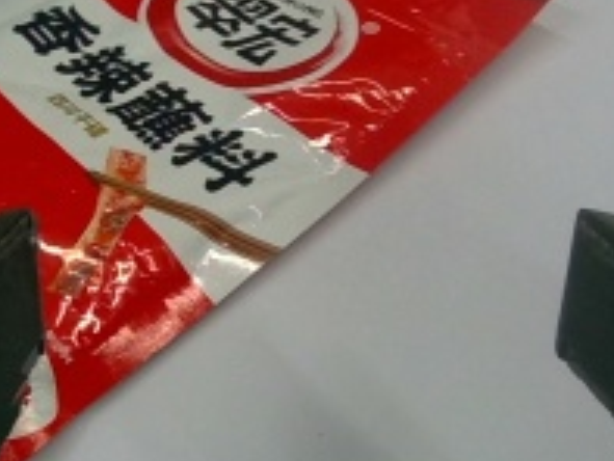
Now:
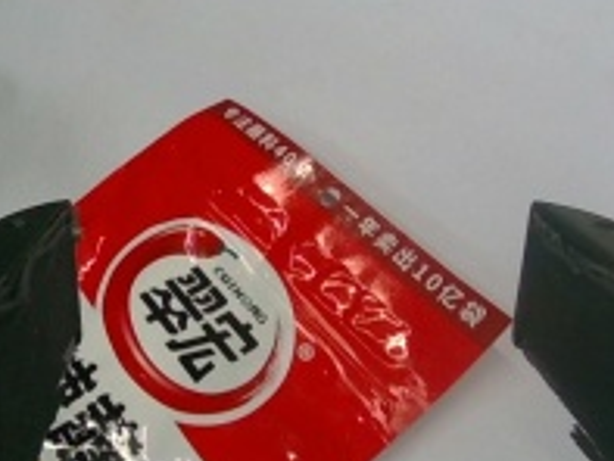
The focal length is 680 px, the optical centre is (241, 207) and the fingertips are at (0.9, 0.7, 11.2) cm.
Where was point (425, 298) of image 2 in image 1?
out of view
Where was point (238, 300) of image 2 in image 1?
[290, 5]
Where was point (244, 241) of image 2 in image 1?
out of view
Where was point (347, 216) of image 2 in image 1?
out of view
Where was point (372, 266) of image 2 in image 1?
out of view
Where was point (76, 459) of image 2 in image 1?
[144, 126]
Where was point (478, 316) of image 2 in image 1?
out of view
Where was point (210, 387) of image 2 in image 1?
[275, 66]
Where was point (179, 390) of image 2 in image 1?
[241, 74]
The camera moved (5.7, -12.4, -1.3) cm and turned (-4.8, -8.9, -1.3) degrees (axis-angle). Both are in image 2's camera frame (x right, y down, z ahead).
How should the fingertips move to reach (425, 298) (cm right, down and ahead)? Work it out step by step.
Match in image 1: out of view, so can't triangulate
Depth ≈ 22.3 cm
Right of the camera = (x - centre x) × depth / focal length = (425 - 241) × 22.3 / 680 = 6.0 cm
Down from the camera = (y - centre y) × depth / focal length = (298 - 207) × 22.3 / 680 = 3.0 cm
From the fingertips = (right, down, depth) - fingertips = (6.0, 3.0, 22.3) - (0.9, 0.7, 11.2) = (5.1, 2.3, 11.1) cm
Between the fingers? no
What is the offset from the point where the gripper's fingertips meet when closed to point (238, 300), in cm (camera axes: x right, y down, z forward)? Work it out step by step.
Match in image 1: (290, 5)
Lens distortion: small
With the camera's turn undone = (290, 5) rotated by (4.8, 8.9, 1.3) degrees = (407, -62)
Parallax in y = -62 - 300 = -362 px
Pixels from centre = -62 - 207 = -269 px
Depth = (focal length × move down - pixels from centre × move ahead) / parallax = (680 × (-12.4) - (-269) × (-1.3)) / (-362) = (-8432 - 349.7) / (-362) = -8781.7 / (-362) = 24.3 cm
Right of the camera = (x - centre x) × depth / focal length = (238 - 241) × 24.3 / 680 = -0.1 cm
Down from the camera = (y - centre y) × depth / focal length = (300 - 207) × 24.3 / 680 = 3.3 cm
From the fingertips = (right, down, depth) - fingertips = (-0.1, 3.3, 24.3) - (0.9, 0.7, 11.2) = (-1.0, 2.6, 13.1) cm
Between the fingers? no
